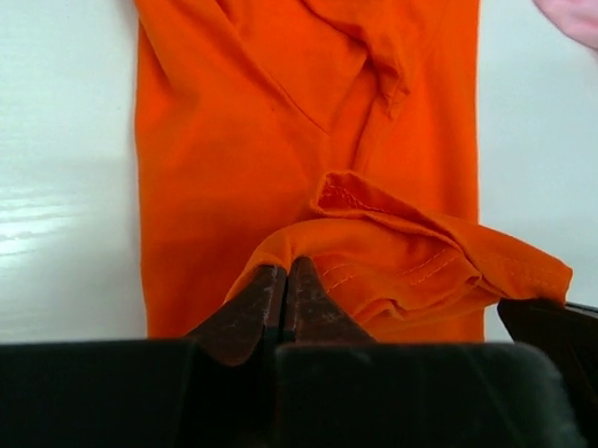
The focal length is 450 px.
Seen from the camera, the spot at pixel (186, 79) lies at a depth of 21.6 cm.
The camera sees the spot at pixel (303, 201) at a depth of 23.5 cm.
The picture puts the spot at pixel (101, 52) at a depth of 21.1 cm.
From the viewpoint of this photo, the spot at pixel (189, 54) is 21.5 cm away.
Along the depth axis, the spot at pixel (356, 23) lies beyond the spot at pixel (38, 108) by 4.9 cm.
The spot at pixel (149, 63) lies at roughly 21.6 cm from the camera.
